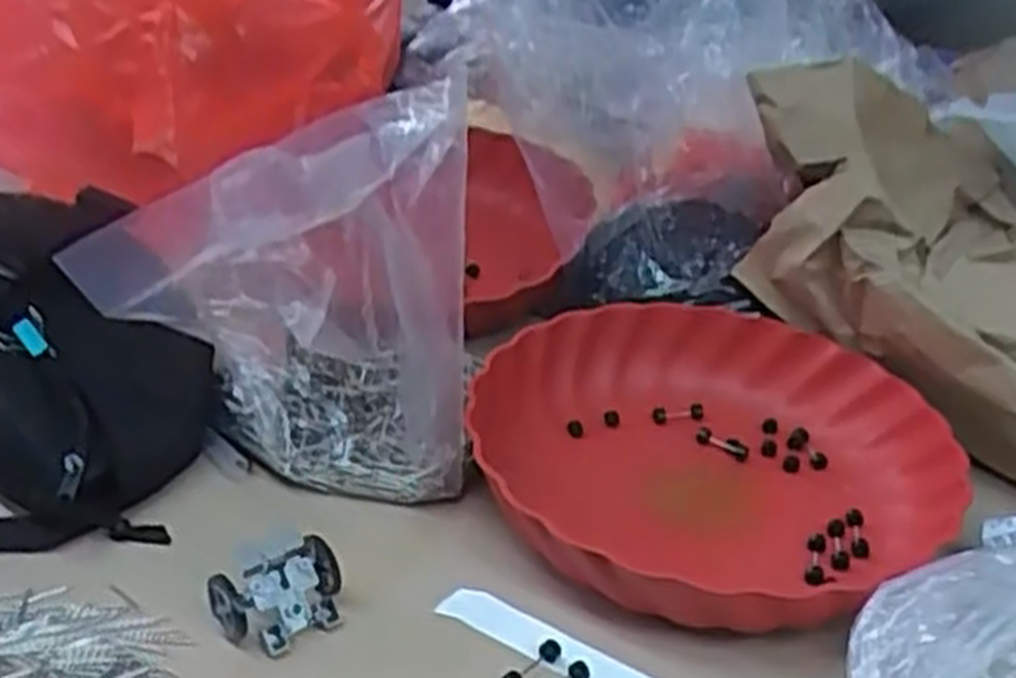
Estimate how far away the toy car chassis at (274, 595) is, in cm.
43.9
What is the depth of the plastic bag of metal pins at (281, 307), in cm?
48.3
